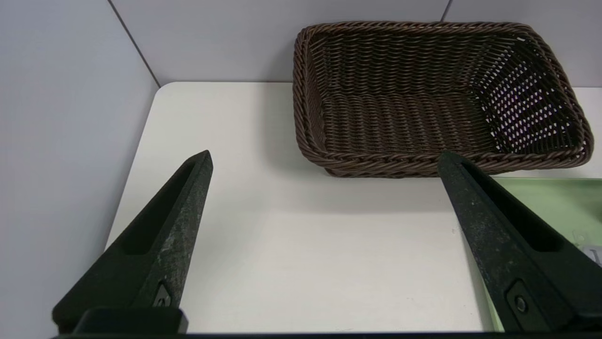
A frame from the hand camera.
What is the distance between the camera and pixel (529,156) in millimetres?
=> It's roughly 291 millimeters from the lens.
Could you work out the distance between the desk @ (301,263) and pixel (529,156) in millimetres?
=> Approximately 256 millimeters.
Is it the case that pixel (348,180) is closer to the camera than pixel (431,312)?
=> nope
